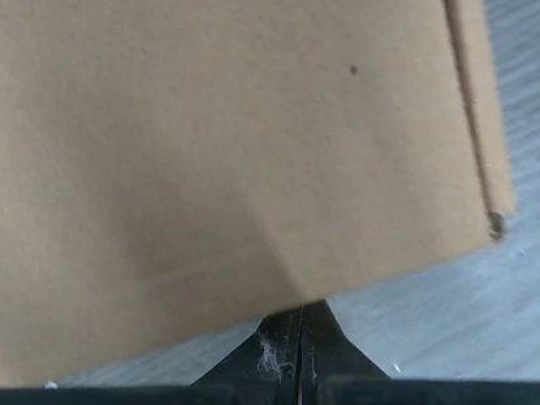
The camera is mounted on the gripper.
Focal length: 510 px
Question: I want to know how far the point at x=272, y=379 is from the camera. Use cm. Leave out the unit.
Answer: 8.4

Question: I want to know how far the point at x=522, y=63 is from the camera. Use cm. Leave out the unit.
Answer: 14.8

Question: I want to know how far the point at x=314, y=366 is from the camera. Use cm. Leave out the unit.
Answer: 9.1

Question: I want to know how far the point at x=322, y=323 is from the camera. Use cm. Leave out the unit.
Answer: 11.6

Question: I want to know how far the point at x=509, y=296 is from the camera. Use cm. Leave out the unit.
Answer: 15.9

Question: I want to know how far the point at x=527, y=20 is from the camera. Use cm. Leave out the unit.
Answer: 14.6

Question: Could you estimate how far the point at x=526, y=343 is from the camera in cm? Leave out the unit.
Answer: 16.1

Question: How far is the point at x=272, y=379 located from the point at x=509, y=296 in cm? Leave out the unit.
Answer: 10.7

